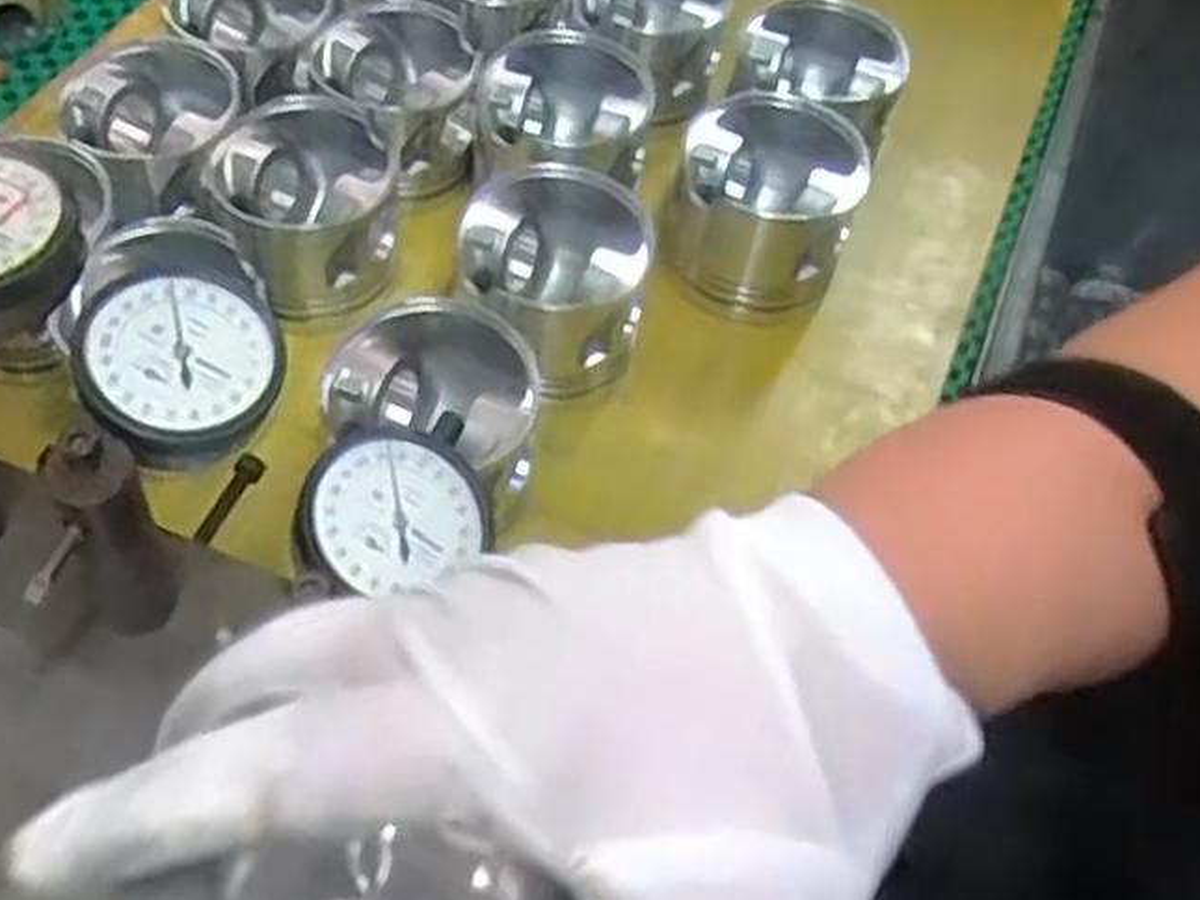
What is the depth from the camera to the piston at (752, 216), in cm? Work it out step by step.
Edge pixels: (762, 91), (762, 315)
Real size across the view ~ 11.1 cm
Apparent size = 315 - 91 = 224 px
Focal length ~ 1240 px
Distance from the camera = focal length * real size / apparent size = 1240 * 11.1 / 224 = 61.4 cm
